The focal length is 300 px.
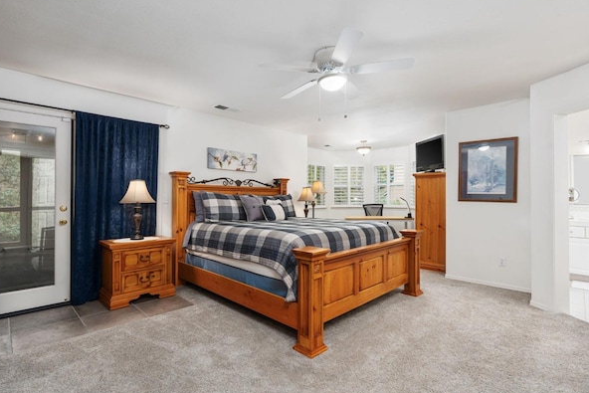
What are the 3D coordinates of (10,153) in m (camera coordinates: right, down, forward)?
(-2.96, -0.44, 3.05)

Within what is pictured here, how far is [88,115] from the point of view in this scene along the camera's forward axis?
11.1 feet

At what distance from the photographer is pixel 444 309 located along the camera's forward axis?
327cm

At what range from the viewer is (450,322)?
293 cm

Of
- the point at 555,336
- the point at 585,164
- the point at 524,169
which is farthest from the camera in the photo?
the point at 585,164

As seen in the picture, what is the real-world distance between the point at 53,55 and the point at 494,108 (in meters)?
5.19

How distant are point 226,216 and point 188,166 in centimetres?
100

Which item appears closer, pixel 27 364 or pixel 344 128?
pixel 27 364

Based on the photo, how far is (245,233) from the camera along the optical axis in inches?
121

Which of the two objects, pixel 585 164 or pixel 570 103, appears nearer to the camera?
pixel 570 103

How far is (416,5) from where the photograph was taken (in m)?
2.05

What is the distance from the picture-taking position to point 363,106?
4327mm

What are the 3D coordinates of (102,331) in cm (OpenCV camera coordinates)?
(-173, 122, 265)

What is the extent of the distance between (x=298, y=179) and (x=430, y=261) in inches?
111

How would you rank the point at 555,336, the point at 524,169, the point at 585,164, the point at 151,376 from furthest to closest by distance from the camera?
the point at 585,164 > the point at 524,169 > the point at 555,336 > the point at 151,376

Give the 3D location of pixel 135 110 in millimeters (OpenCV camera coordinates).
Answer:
(-2107, -1133, 3930)

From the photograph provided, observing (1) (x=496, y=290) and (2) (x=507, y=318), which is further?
(1) (x=496, y=290)

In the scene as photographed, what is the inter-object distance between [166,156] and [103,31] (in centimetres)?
201

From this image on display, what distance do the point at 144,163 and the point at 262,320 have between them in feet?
8.23

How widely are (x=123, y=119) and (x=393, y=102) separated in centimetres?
353

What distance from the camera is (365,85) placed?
3491mm

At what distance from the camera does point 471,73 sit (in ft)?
10.4

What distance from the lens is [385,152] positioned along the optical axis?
7975mm
